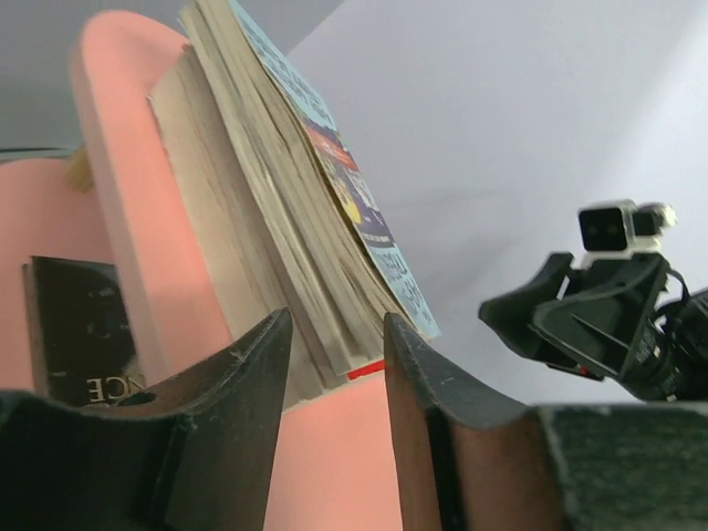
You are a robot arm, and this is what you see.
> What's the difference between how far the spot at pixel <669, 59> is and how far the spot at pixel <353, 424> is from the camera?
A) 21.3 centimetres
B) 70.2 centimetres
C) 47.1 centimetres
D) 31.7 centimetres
D
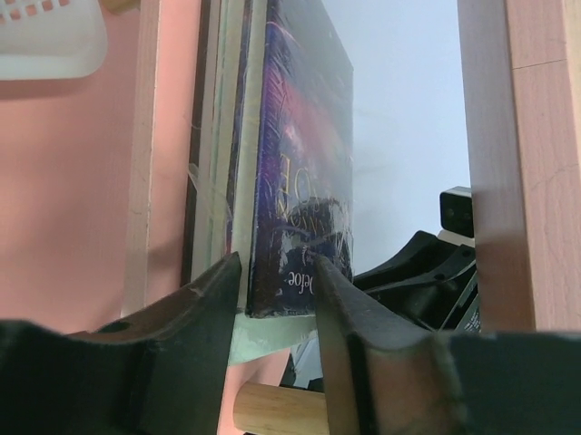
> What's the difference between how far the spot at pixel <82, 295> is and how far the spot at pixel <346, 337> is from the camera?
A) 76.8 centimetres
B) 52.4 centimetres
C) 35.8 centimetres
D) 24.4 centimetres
D
